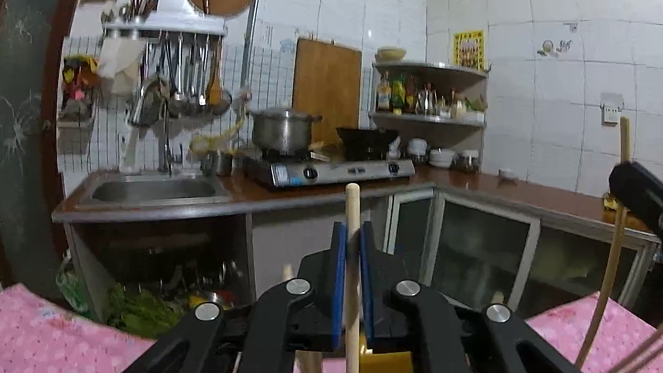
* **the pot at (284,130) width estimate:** 16.6 centimeters
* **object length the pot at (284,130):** 23.9 centimeters
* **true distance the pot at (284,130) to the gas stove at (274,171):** 21.2 centimeters
